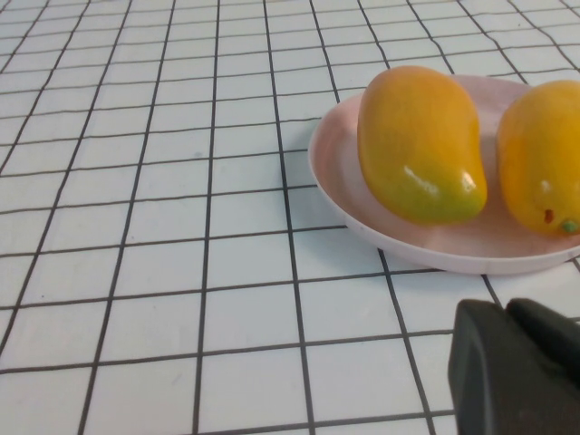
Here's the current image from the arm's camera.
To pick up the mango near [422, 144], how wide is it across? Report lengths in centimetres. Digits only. 6.3
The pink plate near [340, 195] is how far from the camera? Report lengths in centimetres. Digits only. 33.3
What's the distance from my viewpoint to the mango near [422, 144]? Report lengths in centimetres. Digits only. 27.9
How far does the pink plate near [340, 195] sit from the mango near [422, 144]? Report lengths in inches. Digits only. 2.7
